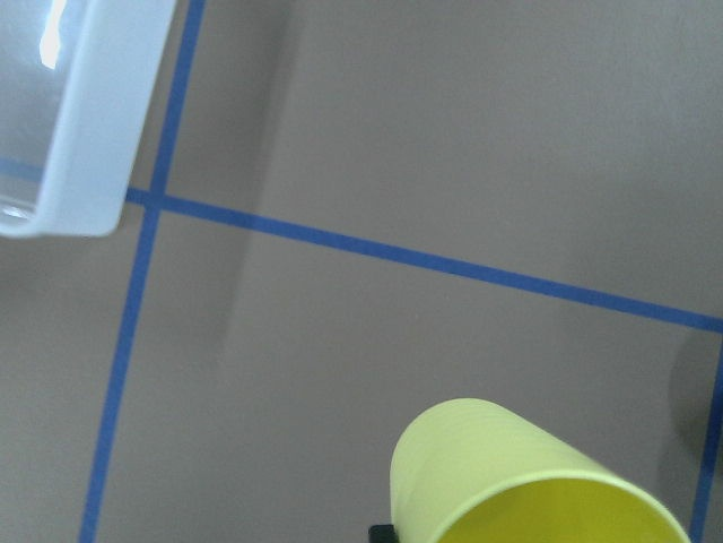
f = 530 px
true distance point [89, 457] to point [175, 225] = 16.9 centimeters
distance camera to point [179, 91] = 35.8 centimeters
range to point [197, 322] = 36.0 centimeters
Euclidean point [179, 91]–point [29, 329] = 19.3 centimeters
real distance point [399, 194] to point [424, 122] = 5.1 centimeters
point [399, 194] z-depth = 35.8 centimeters
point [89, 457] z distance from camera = 35.9 centimeters
